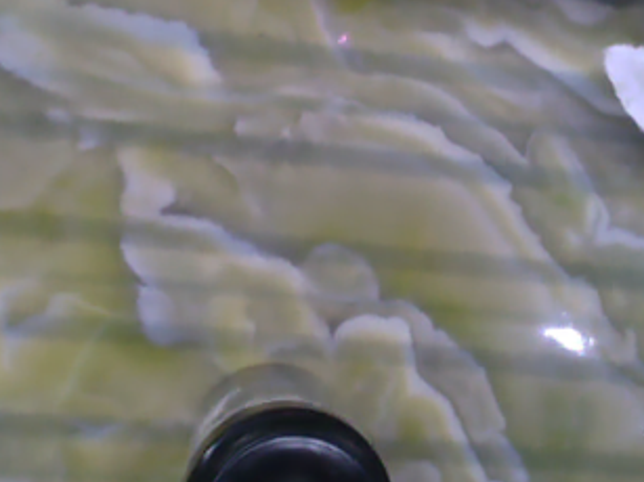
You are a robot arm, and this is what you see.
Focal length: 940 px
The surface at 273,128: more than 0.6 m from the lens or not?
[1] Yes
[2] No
[2]
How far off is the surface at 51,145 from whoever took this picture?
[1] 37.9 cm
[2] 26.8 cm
[1]
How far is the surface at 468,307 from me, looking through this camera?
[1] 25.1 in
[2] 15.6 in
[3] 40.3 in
[2]
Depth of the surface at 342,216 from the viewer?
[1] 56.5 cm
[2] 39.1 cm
[2]
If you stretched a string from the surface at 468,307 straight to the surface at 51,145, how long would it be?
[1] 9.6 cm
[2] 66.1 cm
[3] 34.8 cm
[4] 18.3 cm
[4]
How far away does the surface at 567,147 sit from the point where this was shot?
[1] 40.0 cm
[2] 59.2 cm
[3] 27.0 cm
[1]
